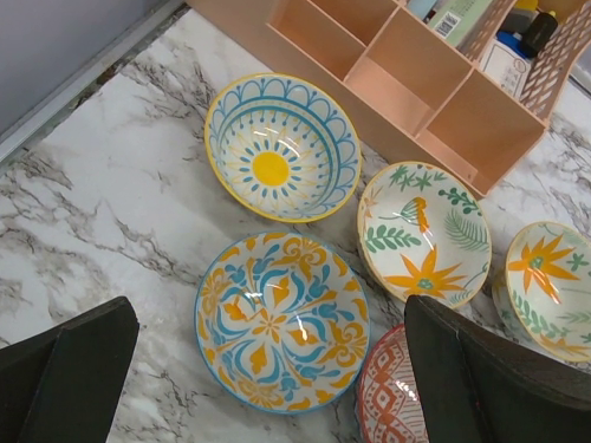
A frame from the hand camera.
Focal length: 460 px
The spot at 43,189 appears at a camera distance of 0.334 m.
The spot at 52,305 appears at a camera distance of 0.310 m.
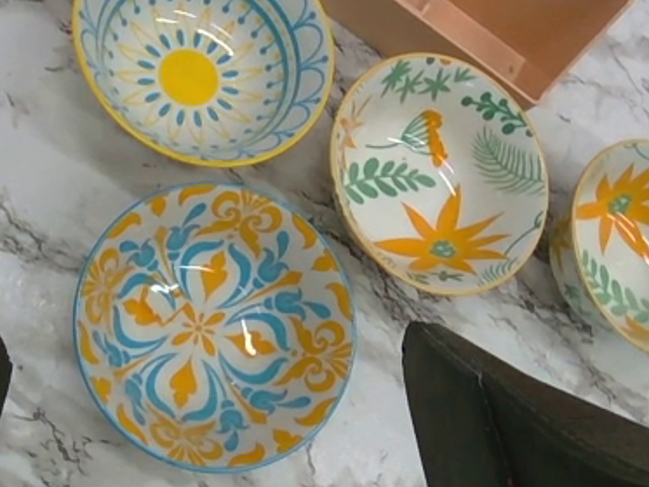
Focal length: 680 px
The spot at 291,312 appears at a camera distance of 0.327 m.
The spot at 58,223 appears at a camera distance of 0.314 m.
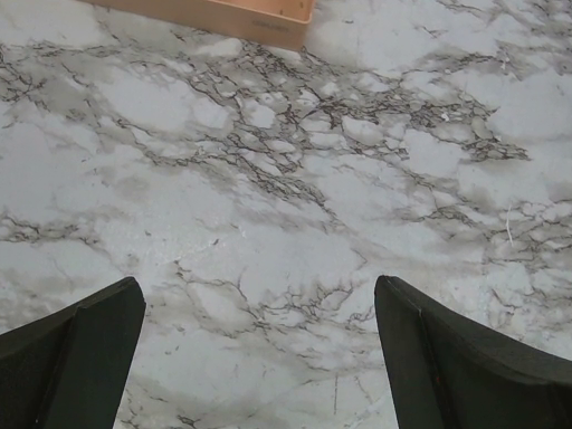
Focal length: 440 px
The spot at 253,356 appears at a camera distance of 0.345 m.
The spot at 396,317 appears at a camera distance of 0.126 m.
